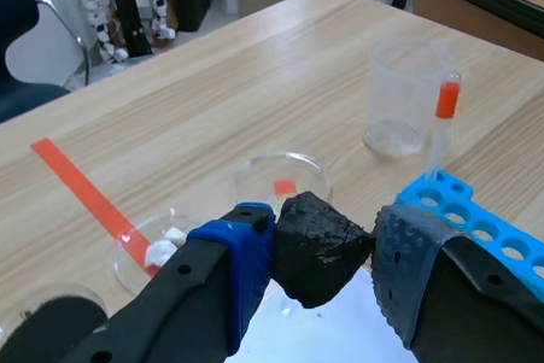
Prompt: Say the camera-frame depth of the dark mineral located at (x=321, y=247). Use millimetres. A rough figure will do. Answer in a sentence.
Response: The dark mineral located at (x=321, y=247) sits about 137 mm away.

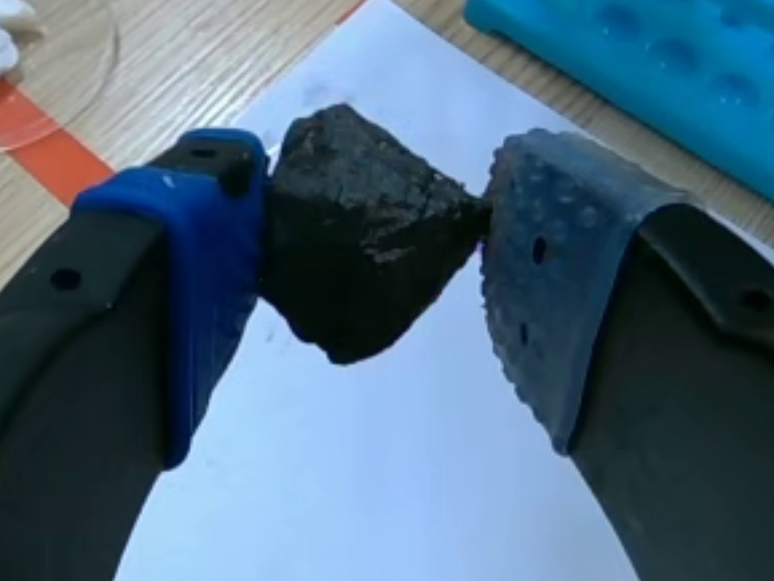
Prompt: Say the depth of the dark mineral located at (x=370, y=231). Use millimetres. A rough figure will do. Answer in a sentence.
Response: The dark mineral located at (x=370, y=231) sits about 135 mm away.

